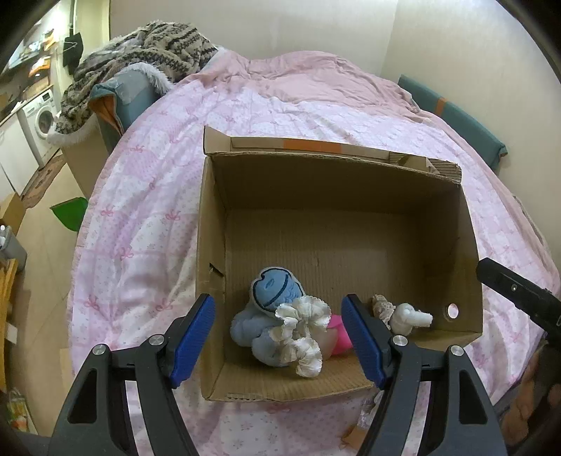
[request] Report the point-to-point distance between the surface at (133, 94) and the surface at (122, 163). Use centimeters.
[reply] Roughly 19.7 cm in a straight line.
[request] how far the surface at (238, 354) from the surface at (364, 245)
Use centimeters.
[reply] That's roughly 19.4 cm.
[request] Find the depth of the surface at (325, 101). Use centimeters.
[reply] Somewhere near 76.8 cm.
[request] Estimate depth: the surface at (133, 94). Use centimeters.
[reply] Roughly 30.9 cm from the viewpoint.
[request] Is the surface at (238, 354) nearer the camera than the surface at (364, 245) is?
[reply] Yes
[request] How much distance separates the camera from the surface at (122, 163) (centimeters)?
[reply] About 27.4 cm from the camera.
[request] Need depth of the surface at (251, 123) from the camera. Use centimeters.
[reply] That's 49.7 cm.
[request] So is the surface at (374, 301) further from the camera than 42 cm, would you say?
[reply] No
